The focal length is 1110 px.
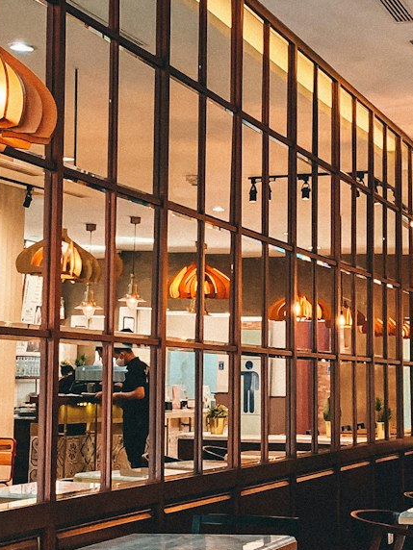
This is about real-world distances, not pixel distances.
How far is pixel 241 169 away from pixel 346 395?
226cm

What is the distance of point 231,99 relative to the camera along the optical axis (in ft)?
17.9

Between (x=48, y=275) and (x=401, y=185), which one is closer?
(x=48, y=275)

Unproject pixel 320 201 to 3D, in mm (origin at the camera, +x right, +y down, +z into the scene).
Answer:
(701, -453, 6848)

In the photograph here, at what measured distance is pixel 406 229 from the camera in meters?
8.96

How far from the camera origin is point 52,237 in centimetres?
380

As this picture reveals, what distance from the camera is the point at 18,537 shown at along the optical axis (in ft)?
11.6

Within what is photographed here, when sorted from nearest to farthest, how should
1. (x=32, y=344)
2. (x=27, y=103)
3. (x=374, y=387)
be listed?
(x=27, y=103) → (x=32, y=344) → (x=374, y=387)

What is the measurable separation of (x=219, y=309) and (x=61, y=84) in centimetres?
170

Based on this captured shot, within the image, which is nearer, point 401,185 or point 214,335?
point 214,335

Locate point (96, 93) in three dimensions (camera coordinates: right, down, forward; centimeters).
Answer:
(-41, -68, 421)

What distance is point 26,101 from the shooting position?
2.67m

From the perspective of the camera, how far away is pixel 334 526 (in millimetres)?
6706

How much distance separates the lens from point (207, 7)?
525 cm

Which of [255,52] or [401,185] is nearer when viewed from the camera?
[255,52]

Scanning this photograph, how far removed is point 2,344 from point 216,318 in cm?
173

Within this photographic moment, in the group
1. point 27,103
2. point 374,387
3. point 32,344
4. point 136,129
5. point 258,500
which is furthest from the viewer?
point 374,387

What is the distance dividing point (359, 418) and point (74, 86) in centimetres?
419

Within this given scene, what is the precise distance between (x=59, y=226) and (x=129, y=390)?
2.65 feet

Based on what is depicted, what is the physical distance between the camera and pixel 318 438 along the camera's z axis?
6517 millimetres

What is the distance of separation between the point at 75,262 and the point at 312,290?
9.59ft

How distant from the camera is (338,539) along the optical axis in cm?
676

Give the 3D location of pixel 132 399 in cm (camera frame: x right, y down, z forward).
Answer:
(-29, 49, 432)
